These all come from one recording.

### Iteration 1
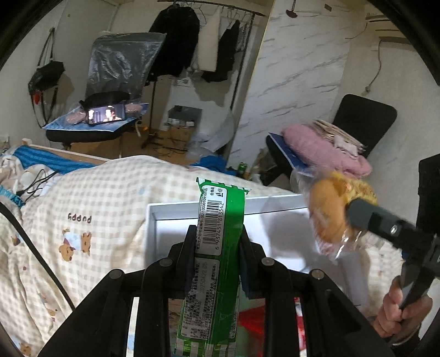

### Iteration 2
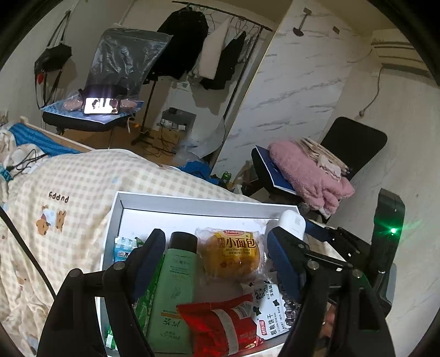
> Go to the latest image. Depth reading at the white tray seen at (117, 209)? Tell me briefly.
Around 18.0 centimeters.
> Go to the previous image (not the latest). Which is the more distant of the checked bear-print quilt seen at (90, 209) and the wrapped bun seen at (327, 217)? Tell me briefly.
The checked bear-print quilt is more distant.
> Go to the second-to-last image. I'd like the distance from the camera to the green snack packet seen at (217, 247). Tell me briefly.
Estimated at 9.8 centimeters.
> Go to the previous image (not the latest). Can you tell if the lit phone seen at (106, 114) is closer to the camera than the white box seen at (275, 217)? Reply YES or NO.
NO.
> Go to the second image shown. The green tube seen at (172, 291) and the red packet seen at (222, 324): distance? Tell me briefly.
Just about 6.3 centimeters.
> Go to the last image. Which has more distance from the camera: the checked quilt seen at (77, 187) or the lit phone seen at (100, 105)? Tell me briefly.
The lit phone sits farther back.
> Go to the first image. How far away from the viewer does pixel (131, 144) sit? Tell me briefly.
Estimated at 141.1 centimeters.
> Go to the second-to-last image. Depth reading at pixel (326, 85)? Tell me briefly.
Roughly 86.0 centimeters.
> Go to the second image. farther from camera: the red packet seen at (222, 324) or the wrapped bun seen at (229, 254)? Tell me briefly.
The wrapped bun sits farther back.
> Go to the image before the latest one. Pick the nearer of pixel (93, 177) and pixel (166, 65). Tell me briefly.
Going with pixel (93, 177).
